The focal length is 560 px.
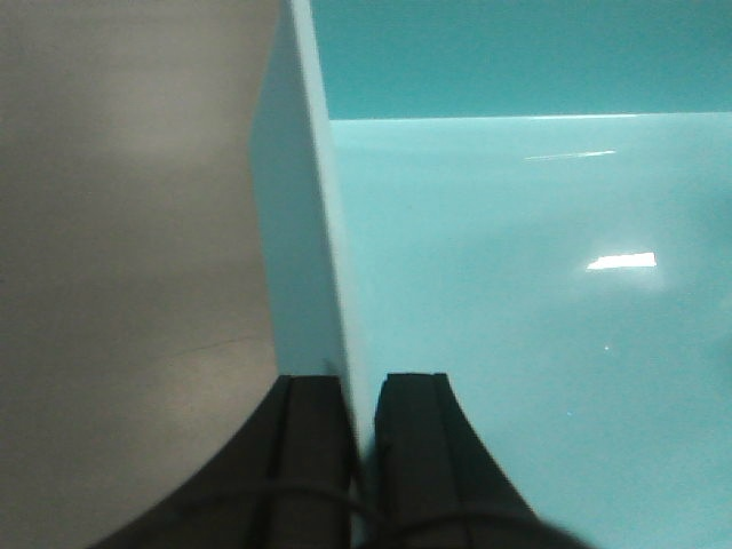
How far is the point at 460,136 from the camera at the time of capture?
23.3cm

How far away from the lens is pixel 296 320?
0.159m

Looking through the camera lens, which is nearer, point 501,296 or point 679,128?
point 501,296

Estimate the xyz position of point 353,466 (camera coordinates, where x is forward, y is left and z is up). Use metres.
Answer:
(0.091, 0.000, -0.035)

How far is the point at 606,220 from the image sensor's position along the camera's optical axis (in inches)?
9.61

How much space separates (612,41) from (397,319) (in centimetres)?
13.8

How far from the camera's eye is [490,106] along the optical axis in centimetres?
23.4

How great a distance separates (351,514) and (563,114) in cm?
22.0

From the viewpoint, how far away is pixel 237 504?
6.9cm

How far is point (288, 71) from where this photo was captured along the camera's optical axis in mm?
128

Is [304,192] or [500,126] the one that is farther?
[500,126]

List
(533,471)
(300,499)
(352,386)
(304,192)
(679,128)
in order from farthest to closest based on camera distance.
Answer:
(679,128), (533,471), (304,192), (352,386), (300,499)

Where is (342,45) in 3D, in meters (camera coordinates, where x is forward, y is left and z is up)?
(0.182, 0.003, 0.066)

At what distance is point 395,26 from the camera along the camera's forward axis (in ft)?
0.583

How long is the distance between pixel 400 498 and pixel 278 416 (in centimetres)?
2.8

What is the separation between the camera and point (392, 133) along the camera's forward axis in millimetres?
226

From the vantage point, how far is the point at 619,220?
0.246m

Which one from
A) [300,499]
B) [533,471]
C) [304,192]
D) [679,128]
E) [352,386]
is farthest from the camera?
[679,128]

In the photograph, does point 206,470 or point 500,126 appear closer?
point 206,470

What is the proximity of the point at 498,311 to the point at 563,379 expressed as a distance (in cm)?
3.5

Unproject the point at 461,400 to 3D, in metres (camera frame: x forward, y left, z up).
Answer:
(0.202, -0.039, -0.054)

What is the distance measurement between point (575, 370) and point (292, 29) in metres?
0.169

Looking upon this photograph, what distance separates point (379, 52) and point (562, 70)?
0.083m
